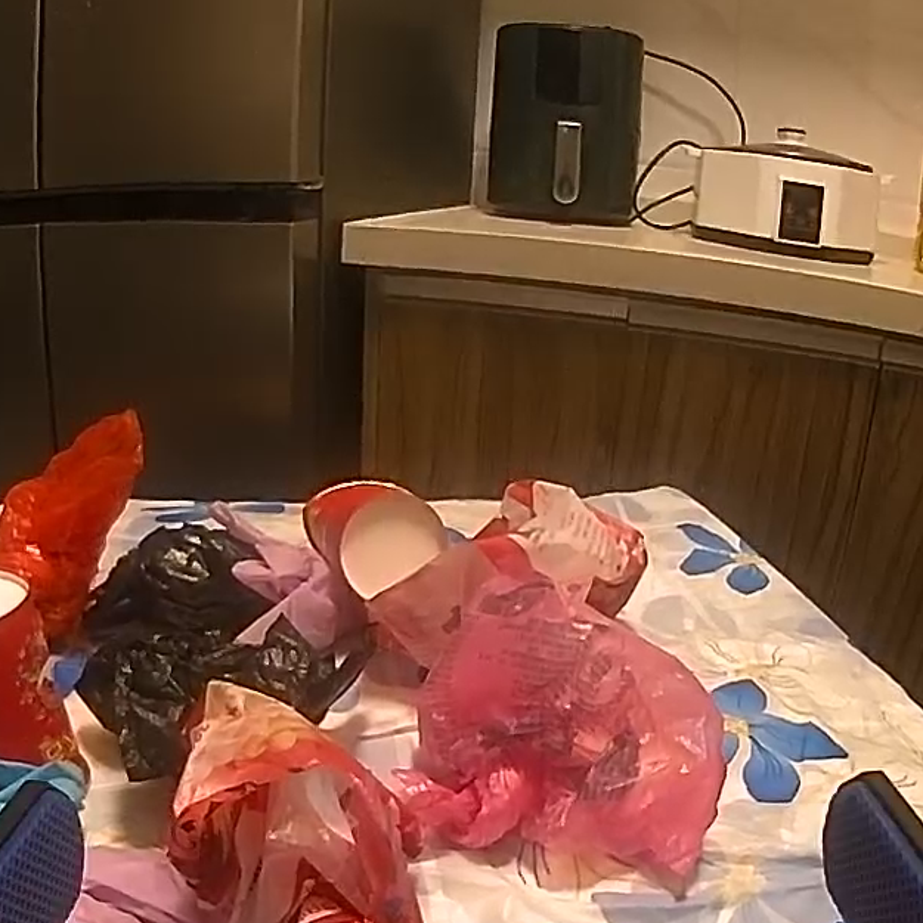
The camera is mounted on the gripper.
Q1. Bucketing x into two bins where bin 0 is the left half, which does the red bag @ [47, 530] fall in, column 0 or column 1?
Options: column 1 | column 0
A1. column 0

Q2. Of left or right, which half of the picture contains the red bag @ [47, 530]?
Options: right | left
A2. left

